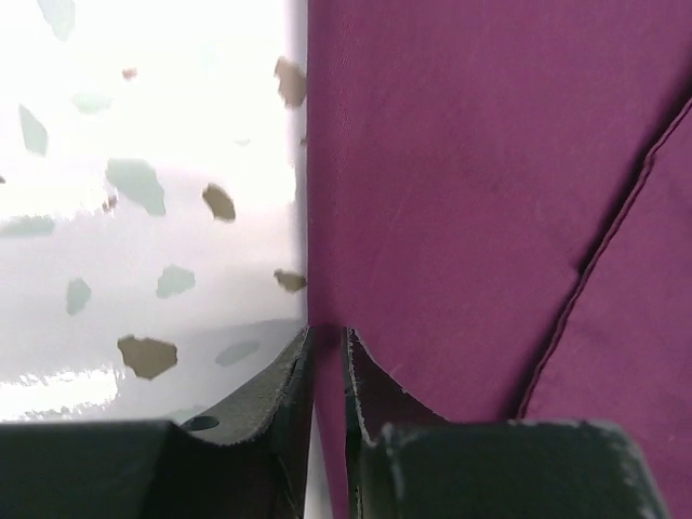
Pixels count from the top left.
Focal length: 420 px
[request] Tell me the distance between the camera and the spot at pixel column 447, row 47. Use a full sentence.
[reply] The photo places the spot at pixel column 447, row 47 at a depth of 16.8 cm.
[request] Camera distance of the spot at pixel column 245, row 199? Use a full sentence.
[reply] Seen from the camera, the spot at pixel column 245, row 199 lies at a depth of 15.0 cm.
[request] Is the camera more than 30 cm away from the spot at pixel column 452, row 305? Return a boolean.
[reply] False
[request] I want to know how far the spot at pixel column 433, row 337 is from the camera. Use a full sentence.
[reply] From the viewpoint of this photo, the spot at pixel column 433, row 337 is 18.4 cm away.
[request] Which object has the greater depth, the spot at pixel column 26, row 215 or the spot at pixel column 541, row 402? Use a full sentence.
[reply] Of the spot at pixel column 26, row 215 and the spot at pixel column 541, row 402, the camera is farther from the spot at pixel column 541, row 402.
[request] What is the distance between the camera and the spot at pixel column 643, row 264? Use a full sentence.
[reply] From the lens, the spot at pixel column 643, row 264 is about 22.3 cm away.
[request] Can you measure the spot at pixel column 643, row 264 to the spot at pixel column 433, row 337? Use a full sentence.
[reply] The 3D distance between the spot at pixel column 643, row 264 and the spot at pixel column 433, row 337 comes to 13.0 cm.
[request] Give me the direct distance from the spot at pixel column 447, row 47 to the spot at pixel column 26, row 215. Use a full sentence.
[reply] The straight-line distance between the spot at pixel column 447, row 47 and the spot at pixel column 26, row 215 is 16.1 cm.
